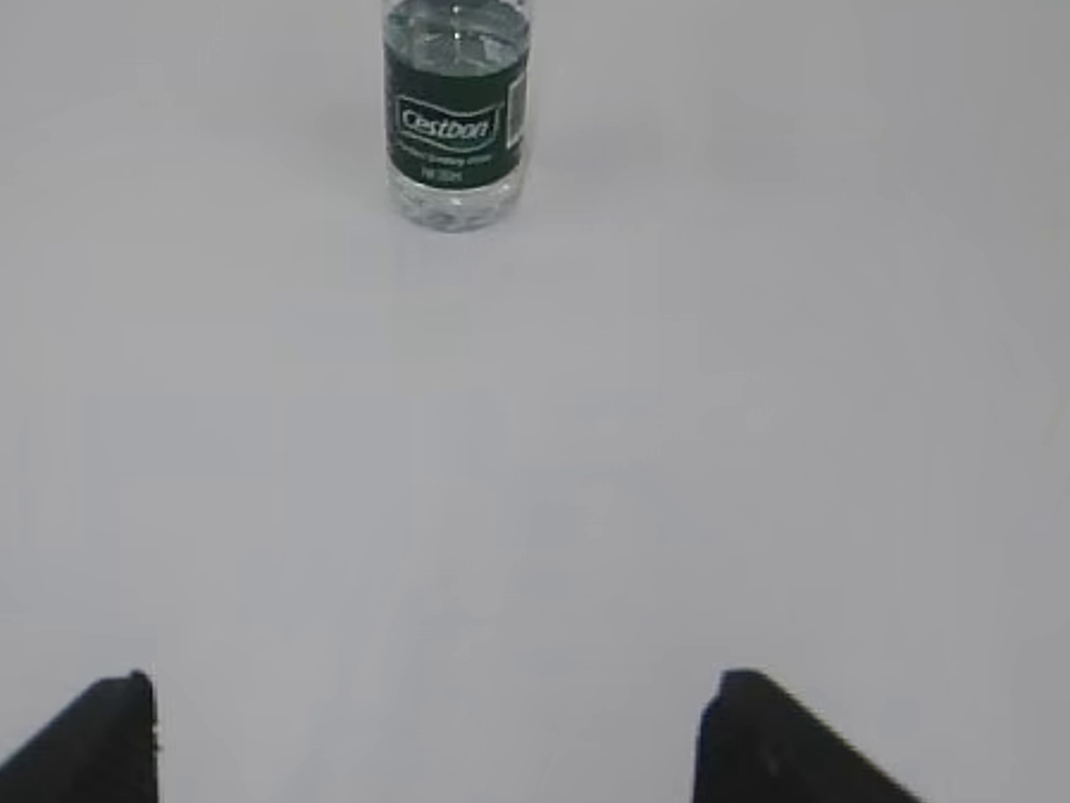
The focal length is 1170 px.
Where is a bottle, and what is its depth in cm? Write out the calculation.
Pixel: (456, 84)
Edges: (384, 85), (527, 85)
Size in pixels = 527 - 384 = 143 px
True size ≈ 5.7 cm
Depth = focal length * true size / size in pixels = 1170 * 5.7 / 143 = 46.6 cm
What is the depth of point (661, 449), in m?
0.433
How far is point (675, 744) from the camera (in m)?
0.362
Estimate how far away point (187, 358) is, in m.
0.463
